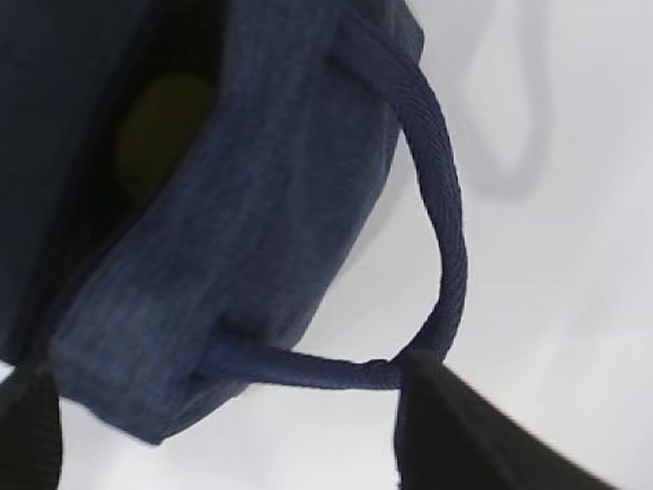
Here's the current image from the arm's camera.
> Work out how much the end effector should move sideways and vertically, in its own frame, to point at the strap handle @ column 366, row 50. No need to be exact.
5 cm right, 4 cm up
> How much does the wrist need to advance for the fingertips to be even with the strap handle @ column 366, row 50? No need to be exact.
13 cm
